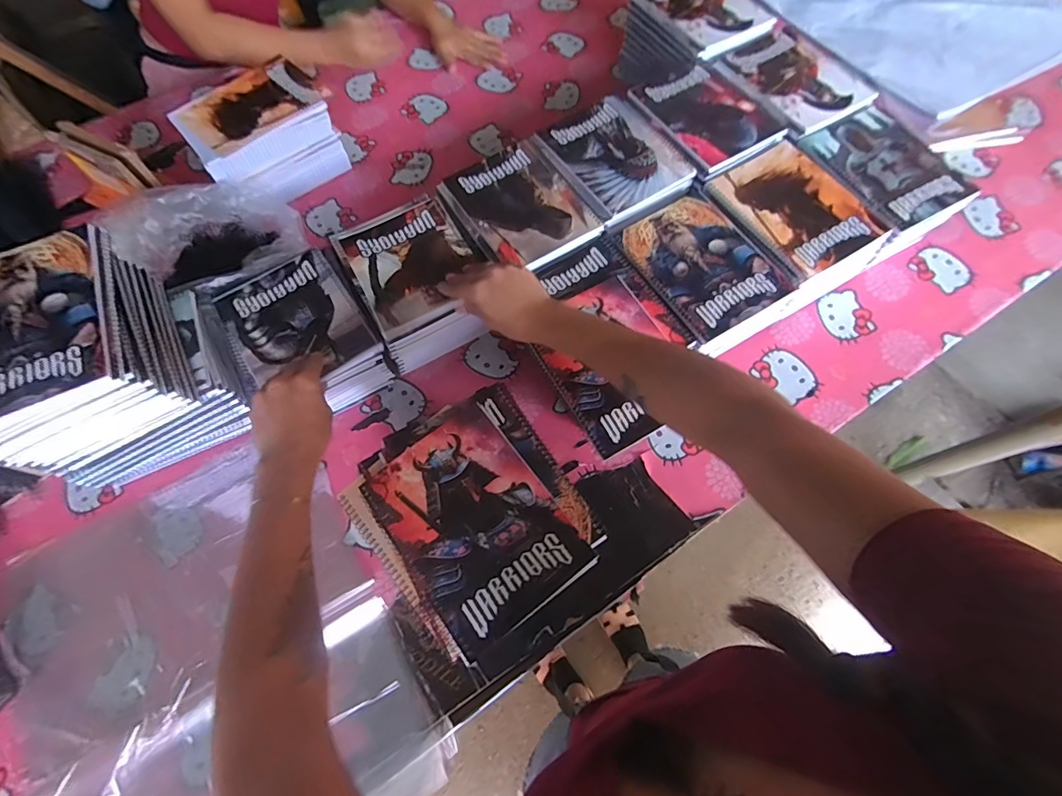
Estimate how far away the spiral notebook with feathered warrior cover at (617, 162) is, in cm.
67.2
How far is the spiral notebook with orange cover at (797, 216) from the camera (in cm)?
62.9
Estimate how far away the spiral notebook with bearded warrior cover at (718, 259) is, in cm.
60.4
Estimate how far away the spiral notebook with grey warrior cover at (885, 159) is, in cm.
65.1
